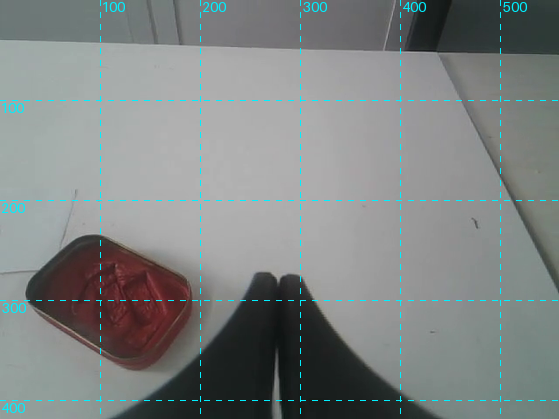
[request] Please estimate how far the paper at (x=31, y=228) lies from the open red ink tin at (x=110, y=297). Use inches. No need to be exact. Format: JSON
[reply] {"value_in": 5}
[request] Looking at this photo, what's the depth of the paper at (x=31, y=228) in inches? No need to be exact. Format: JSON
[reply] {"value_in": 17}
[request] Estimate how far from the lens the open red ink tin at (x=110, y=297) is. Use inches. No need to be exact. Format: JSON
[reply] {"value_in": 15}
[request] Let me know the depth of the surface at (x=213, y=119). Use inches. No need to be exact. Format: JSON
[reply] {"value_in": 22}
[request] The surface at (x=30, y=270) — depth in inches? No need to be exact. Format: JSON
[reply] {"value_in": 16}
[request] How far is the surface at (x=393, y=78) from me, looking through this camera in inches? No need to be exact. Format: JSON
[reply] {"value_in": 25}
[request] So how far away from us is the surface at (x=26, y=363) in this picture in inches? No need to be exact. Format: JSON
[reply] {"value_in": 14}
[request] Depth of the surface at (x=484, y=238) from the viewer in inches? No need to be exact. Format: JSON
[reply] {"value_in": 17}
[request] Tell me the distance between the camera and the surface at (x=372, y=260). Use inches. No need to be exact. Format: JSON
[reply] {"value_in": 16}
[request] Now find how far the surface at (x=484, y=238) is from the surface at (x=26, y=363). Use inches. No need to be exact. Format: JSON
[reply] {"value_in": 17}
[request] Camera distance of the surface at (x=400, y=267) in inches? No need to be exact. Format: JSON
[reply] {"value_in": 16}
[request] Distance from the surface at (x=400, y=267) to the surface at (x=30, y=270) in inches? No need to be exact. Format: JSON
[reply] {"value_in": 14}
